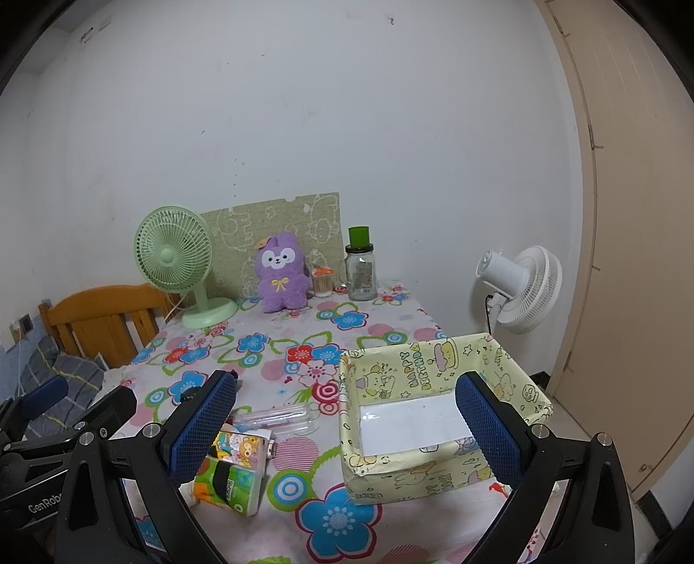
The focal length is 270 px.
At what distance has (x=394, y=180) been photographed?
28.75 inches

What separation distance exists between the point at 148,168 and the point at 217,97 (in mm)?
315

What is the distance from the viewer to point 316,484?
0.241 m

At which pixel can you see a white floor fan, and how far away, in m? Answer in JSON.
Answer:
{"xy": [520, 286], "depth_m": 0.676}

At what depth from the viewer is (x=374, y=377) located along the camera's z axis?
0.319 metres

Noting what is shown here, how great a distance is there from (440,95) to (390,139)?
0.810 ft

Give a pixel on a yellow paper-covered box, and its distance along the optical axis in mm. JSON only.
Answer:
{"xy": [438, 416], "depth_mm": 304}

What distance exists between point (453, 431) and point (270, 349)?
37.5 centimetres

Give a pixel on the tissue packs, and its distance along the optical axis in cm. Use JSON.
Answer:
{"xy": [234, 464], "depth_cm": 22.6}

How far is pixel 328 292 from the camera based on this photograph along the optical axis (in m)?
0.760

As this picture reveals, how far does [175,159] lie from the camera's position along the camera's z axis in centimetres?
62.3

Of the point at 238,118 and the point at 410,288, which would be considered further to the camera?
the point at 410,288

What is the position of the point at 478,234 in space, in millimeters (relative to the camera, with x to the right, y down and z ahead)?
(455, -214, 814)

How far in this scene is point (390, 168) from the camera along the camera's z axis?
71.6cm

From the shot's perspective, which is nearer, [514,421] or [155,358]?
[514,421]

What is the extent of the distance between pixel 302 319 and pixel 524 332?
25.58 inches

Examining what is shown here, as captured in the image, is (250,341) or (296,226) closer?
(250,341)

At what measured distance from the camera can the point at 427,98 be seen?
24.91 inches

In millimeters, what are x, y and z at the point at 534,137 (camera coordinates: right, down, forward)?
(718, -605, 685)

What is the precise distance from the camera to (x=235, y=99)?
58.3cm
